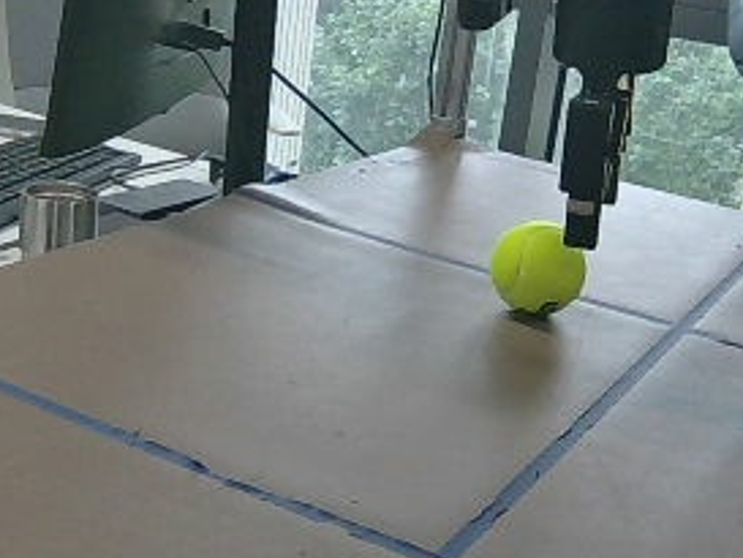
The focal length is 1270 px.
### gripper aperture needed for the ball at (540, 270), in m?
about 0.065 meters

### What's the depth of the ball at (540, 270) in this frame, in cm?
about 87.8 centimeters

